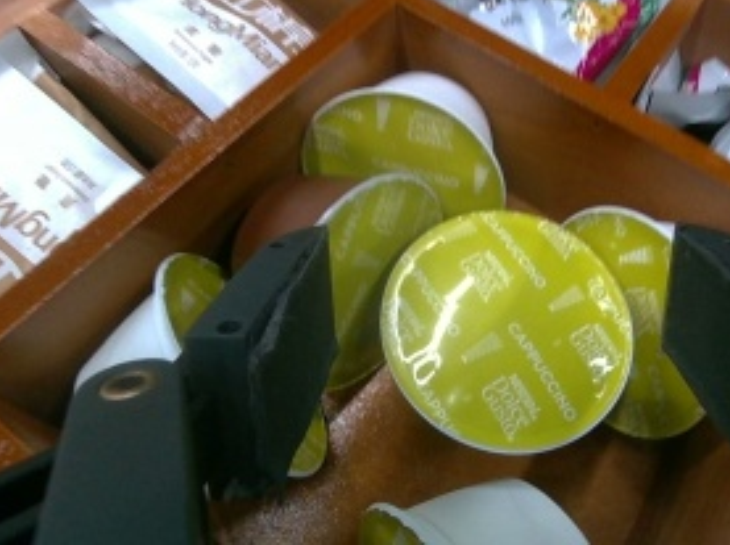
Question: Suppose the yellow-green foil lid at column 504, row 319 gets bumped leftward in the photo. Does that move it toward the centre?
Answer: Yes.

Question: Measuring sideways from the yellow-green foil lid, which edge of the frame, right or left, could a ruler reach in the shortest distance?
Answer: Right.

